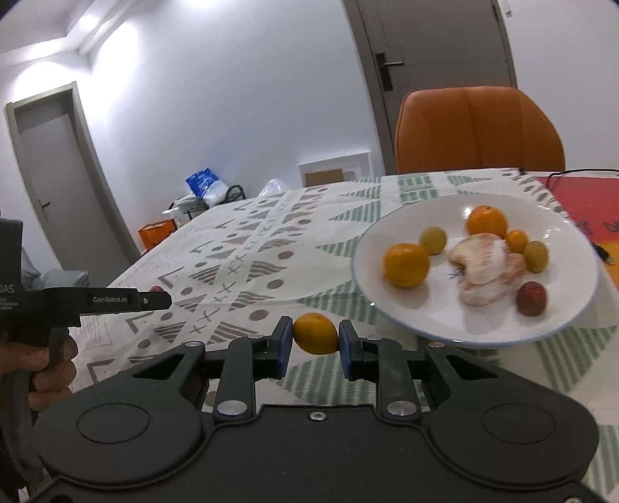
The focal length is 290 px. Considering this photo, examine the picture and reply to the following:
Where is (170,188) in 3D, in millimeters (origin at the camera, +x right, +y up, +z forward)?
(-1252, 572, 2180)

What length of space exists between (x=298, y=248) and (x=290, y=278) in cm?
5.0

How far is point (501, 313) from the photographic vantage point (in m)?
0.177

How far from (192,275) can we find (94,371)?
18.2 centimetres

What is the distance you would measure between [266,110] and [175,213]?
101.3 centimetres

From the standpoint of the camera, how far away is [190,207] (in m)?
2.013

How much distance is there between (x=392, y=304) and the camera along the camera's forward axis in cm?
20.1

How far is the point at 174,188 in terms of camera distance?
2.171 meters

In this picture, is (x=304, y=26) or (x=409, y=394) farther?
(x=304, y=26)

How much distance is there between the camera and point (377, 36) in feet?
4.082

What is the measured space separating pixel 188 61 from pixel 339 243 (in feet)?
6.746

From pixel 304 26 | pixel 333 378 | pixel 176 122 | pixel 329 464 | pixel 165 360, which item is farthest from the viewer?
pixel 176 122

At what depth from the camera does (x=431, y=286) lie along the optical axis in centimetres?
22.6

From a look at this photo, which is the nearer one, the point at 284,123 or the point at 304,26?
the point at 304,26

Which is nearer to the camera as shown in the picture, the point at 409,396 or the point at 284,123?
the point at 409,396

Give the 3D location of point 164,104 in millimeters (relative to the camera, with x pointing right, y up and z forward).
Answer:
(-1183, 1167, 1775)

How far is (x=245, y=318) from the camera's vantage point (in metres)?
0.262

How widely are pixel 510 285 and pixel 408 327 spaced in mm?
100

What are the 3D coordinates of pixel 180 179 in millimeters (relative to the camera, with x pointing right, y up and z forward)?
(-1121, 619, 2111)

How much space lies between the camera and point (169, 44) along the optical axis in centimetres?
148.7

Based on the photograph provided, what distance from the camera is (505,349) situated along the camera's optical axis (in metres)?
0.156

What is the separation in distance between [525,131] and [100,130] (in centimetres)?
308.0

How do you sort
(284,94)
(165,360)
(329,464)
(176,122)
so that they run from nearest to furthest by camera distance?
(329,464), (165,360), (284,94), (176,122)
